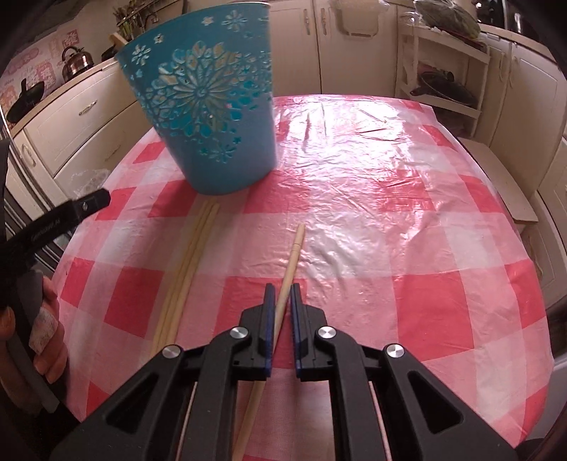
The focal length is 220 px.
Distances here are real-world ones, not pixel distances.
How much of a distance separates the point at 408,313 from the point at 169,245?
185 mm

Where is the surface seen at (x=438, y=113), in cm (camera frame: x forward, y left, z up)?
(63.3, -65.0, 52.1)

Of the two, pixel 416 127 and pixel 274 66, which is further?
pixel 274 66

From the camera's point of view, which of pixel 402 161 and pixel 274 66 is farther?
pixel 274 66

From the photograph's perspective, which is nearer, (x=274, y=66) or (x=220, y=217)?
(x=220, y=217)

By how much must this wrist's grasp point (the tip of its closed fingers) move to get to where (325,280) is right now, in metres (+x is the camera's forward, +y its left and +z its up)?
(0.003, -0.025, 0.010)

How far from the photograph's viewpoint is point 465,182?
165mm

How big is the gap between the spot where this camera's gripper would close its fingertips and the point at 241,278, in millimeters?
33

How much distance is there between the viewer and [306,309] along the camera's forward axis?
0.098 metres

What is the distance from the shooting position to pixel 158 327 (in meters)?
0.124

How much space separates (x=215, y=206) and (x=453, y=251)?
0.201m

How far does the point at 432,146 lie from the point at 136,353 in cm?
35.8

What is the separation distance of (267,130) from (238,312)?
147mm

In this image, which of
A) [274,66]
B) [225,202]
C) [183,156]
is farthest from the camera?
[274,66]

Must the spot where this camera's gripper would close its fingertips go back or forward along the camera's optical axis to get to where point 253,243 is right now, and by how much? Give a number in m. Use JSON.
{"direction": "forward", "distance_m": 0.029}

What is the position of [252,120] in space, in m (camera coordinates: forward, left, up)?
(0.150, 0.024, 0.090)

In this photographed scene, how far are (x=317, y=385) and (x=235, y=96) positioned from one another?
0.186 meters

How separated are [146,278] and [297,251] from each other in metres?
0.123

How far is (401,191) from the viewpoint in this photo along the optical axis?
0.169m

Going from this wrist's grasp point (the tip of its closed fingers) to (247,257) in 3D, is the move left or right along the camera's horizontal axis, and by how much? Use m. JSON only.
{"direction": "left", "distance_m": 0.026}

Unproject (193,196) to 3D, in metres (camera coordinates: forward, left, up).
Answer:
(0.202, 0.089, 0.041)

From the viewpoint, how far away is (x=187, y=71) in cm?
9.7

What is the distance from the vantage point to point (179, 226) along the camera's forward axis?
180 mm

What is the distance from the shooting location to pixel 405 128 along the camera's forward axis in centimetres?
23.2

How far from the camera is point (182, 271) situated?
151 mm

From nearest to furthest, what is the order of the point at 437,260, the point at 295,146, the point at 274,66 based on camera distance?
the point at 437,260 < the point at 295,146 < the point at 274,66

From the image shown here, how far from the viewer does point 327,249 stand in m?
0.146
